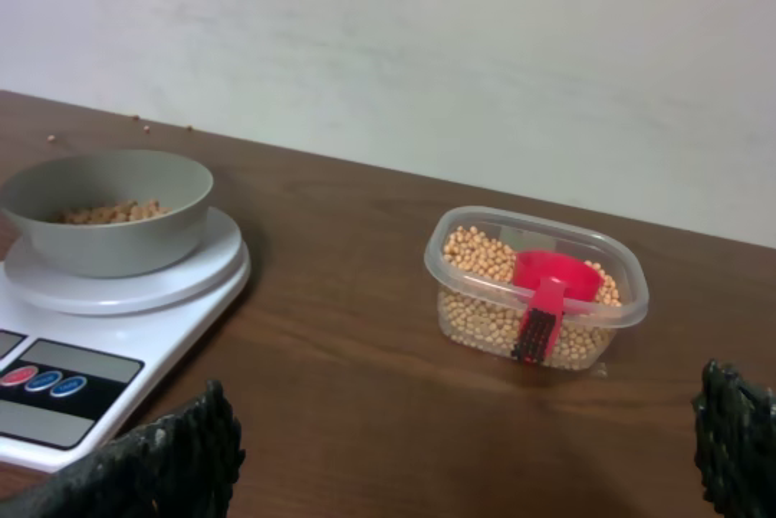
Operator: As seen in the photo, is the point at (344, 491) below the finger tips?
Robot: Yes.
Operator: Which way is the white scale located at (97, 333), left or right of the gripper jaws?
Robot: left
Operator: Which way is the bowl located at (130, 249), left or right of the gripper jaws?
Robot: left
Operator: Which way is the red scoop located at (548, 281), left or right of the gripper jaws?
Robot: right
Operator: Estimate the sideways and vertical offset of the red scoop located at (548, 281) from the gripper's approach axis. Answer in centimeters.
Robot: right: 6.0 / down: 7.1
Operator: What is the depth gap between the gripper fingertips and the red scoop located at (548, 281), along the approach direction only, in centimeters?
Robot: 20.2
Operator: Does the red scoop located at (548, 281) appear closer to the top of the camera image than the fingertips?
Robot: Yes.
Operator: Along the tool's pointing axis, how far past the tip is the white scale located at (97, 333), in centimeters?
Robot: 16.1
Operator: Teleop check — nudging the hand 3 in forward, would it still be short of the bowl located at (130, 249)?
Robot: Yes.
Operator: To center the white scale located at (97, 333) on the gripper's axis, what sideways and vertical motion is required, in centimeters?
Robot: left: 21.8 / down: 8.7
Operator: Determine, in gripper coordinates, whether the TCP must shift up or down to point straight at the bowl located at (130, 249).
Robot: down
